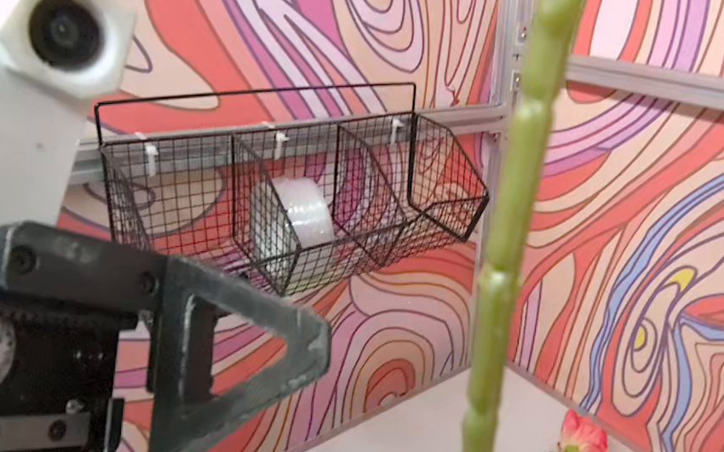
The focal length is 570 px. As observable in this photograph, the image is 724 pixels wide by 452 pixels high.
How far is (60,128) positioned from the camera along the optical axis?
0.662 feet

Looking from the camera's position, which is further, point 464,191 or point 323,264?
point 464,191

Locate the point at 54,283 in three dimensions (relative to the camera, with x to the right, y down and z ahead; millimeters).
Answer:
(-90, 17, 189)

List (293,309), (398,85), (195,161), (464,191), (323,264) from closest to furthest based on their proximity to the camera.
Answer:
(293,309) → (323,264) → (195,161) → (398,85) → (464,191)

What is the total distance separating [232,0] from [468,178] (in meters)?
0.397

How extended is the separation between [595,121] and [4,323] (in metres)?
0.721

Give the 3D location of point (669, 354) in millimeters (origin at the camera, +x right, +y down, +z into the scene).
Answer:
(411, 161, 700)

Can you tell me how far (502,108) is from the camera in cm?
83.0

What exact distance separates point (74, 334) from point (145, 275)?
2.7 centimetres

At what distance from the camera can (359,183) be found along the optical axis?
28.97 inches

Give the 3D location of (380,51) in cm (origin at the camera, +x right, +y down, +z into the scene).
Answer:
(2.8, -20.0, 71.7)

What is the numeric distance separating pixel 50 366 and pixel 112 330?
0.021 metres

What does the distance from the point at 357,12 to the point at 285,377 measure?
22.93 inches

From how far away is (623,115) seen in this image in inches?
28.05

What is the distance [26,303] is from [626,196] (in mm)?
705

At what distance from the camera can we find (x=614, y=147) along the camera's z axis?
729mm

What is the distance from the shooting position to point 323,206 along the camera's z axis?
56.3 centimetres

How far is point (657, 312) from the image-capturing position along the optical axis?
0.710 meters

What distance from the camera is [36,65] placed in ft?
0.607

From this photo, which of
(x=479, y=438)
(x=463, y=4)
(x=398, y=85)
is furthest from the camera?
(x=463, y=4)

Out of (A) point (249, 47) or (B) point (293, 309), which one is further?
(A) point (249, 47)

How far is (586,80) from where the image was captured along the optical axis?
71.1 centimetres
